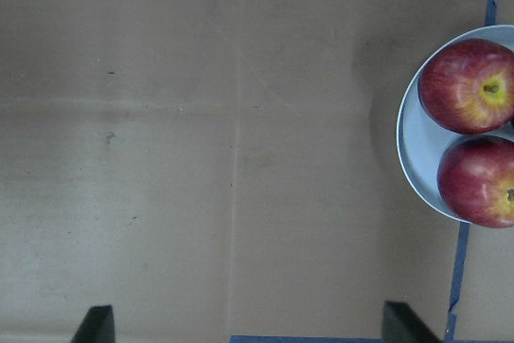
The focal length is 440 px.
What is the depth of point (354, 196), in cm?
42.9
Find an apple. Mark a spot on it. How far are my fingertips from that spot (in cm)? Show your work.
Where the fingertips would meet: at (245, 315), depth ~ 16.0 cm
Apple: at (467, 83), depth ~ 34.3 cm
Ahead = object depth - fingertip depth = 34.3 - 16.0 = 18.3 cm
Right of the fingertips ~ 18.7 cm
Down from the fingertips ~ -11.5 cm
Straight-line distance = sqrt(ahead**2 + right**2 + down**2) = sqrt(18.3**2 + 18.7**2 + (-11.5)**2) = 28.6 cm
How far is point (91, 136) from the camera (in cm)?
41.8
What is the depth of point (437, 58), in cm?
36.3
